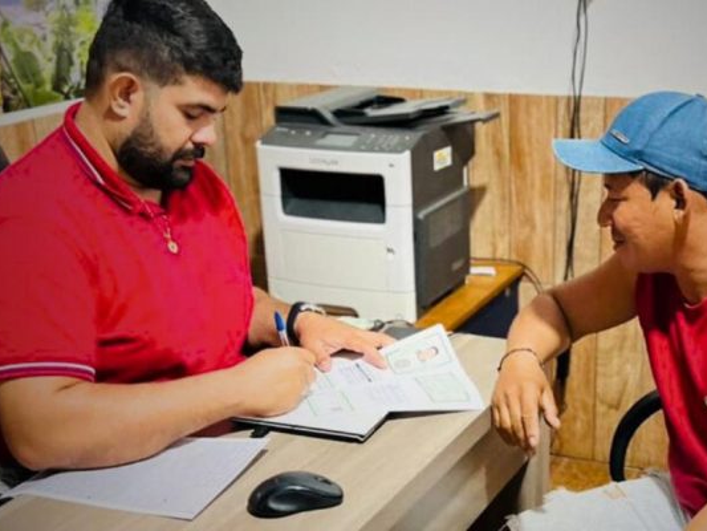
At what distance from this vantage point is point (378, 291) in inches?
91.1

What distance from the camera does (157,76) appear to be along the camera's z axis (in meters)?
1.41

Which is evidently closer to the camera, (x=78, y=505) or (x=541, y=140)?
(x=78, y=505)

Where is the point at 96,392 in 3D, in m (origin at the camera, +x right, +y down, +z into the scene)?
(-0.35, 0.17, 1.26)

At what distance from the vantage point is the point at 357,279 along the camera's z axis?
2.32m

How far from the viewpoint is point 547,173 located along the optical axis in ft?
8.42

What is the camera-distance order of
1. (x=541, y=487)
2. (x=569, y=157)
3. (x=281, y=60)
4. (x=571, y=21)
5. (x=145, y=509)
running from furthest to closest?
1. (x=281, y=60)
2. (x=571, y=21)
3. (x=541, y=487)
4. (x=569, y=157)
5. (x=145, y=509)

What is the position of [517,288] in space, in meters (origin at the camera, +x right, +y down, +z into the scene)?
(0.50, 0.07, 2.72)

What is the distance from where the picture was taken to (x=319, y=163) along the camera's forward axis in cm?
225

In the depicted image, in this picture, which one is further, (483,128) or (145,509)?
(483,128)

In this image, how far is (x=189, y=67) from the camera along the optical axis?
4.63 ft

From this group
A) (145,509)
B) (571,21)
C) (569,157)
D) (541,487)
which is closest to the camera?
(145,509)

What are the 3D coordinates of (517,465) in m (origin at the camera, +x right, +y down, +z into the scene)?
(0.29, 0.35, 1.57)

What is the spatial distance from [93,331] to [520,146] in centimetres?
158

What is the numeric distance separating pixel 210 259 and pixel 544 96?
1283 mm

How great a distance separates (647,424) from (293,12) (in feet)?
5.42

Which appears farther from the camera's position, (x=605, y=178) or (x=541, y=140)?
(x=541, y=140)

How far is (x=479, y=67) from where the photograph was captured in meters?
2.58

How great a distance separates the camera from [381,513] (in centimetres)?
114

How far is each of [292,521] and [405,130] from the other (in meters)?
1.33

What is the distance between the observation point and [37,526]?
1.14m

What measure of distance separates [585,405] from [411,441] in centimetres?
157

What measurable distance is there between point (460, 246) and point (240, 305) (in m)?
0.96
